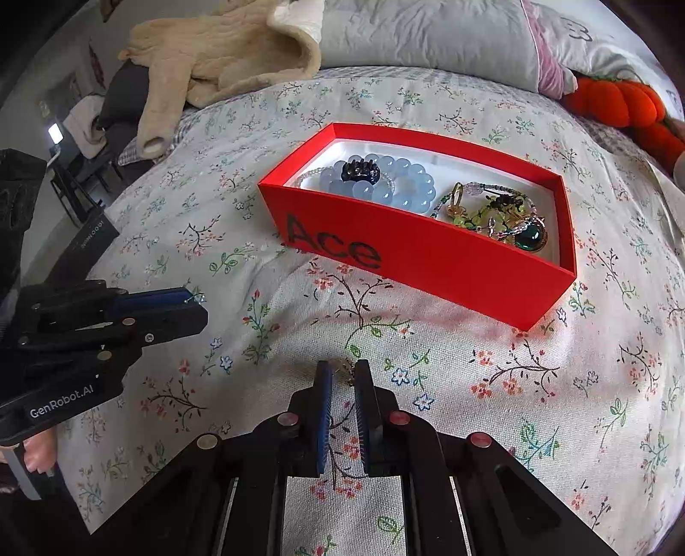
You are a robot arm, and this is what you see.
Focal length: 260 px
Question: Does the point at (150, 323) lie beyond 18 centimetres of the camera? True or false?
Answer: false

